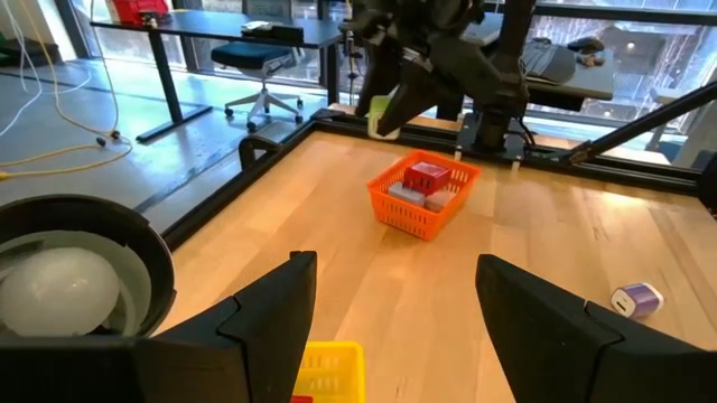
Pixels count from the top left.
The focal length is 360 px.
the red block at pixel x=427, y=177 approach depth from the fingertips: 38.2 cm
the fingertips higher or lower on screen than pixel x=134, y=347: higher
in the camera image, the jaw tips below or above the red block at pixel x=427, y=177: below
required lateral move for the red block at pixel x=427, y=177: right
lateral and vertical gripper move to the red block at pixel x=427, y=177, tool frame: right by 7.7 cm, down by 7.8 cm
